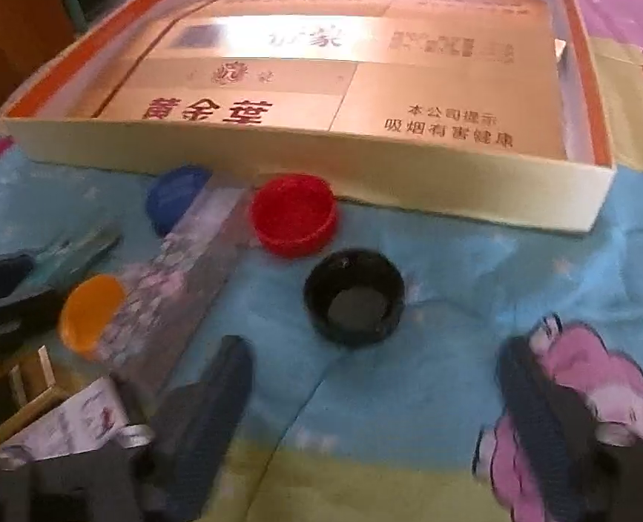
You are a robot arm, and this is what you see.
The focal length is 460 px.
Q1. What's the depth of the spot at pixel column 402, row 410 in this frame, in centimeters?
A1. The camera is 12.3 centimeters from the spot at pixel column 402, row 410.

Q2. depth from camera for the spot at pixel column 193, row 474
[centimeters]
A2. 7.8 centimeters, roughly.

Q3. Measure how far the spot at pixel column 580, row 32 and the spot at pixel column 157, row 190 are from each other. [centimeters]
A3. 20.7 centimeters

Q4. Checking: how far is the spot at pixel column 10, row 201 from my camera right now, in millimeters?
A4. Maybe 212 millimeters.

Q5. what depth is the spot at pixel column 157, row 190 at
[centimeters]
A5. I'd say 17.5 centimeters.

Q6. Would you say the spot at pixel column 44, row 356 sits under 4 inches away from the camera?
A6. Nope

